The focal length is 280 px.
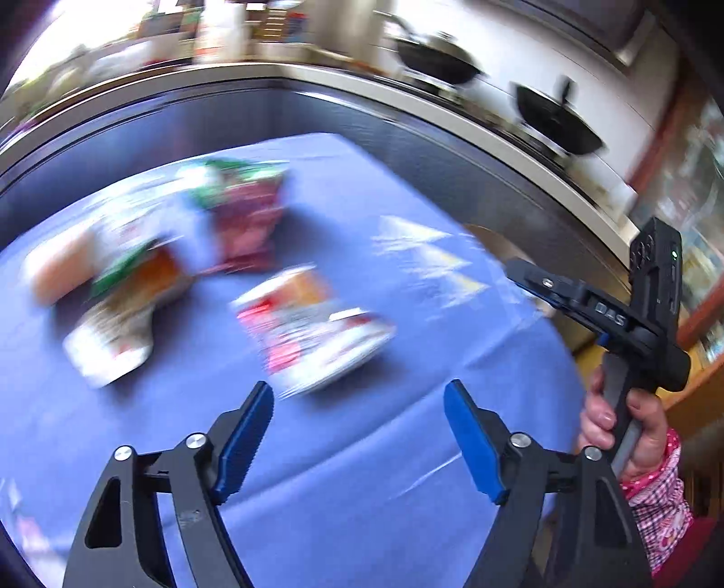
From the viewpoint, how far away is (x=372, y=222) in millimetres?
306

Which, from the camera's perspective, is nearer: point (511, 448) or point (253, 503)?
point (511, 448)

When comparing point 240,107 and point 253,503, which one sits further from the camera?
point 240,107

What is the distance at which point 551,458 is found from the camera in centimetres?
6.4

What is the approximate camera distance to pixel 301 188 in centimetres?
31.4

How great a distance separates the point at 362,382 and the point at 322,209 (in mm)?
200

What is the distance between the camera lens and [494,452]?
0.069m

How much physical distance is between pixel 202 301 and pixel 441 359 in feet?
0.655

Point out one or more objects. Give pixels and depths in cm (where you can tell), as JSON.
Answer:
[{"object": "dark-fronted kitchen counter", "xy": [407, 104], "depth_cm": 49.1}, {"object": "red-and-white packet", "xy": [312, 326], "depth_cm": 18.4}, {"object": "blue tablecloth", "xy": [344, 475], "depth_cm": 15.1}, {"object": "maroon snack bag", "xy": [245, 213], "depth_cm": 20.5}, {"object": "white-and-orange pack", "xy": [118, 308]}]

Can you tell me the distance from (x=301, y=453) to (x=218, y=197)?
0.676 ft

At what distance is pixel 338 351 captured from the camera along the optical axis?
0.179 m

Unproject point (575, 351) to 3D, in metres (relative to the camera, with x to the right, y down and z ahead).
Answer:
(0.618, 0.117, 0.601)

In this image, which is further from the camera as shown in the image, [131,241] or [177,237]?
[177,237]

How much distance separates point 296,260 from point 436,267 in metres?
0.148

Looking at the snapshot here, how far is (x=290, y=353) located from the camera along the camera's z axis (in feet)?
0.576

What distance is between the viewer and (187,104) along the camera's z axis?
427 millimetres

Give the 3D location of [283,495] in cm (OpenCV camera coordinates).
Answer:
(-4.4, 11.1, 13.4)

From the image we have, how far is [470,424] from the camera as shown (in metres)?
0.088
